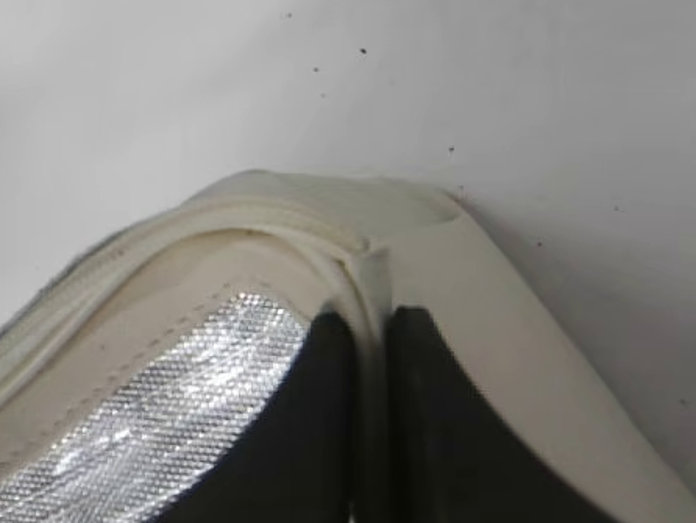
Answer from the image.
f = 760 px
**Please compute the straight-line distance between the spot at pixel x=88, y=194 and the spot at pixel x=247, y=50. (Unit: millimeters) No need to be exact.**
about 92 mm

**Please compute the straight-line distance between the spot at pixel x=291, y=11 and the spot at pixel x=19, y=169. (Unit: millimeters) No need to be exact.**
about 141 mm

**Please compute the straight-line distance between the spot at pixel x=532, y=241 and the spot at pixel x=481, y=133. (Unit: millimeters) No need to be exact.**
about 39 mm

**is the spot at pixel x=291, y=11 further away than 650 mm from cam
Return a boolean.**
false

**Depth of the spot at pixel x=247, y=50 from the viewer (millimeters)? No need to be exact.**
about 281 mm

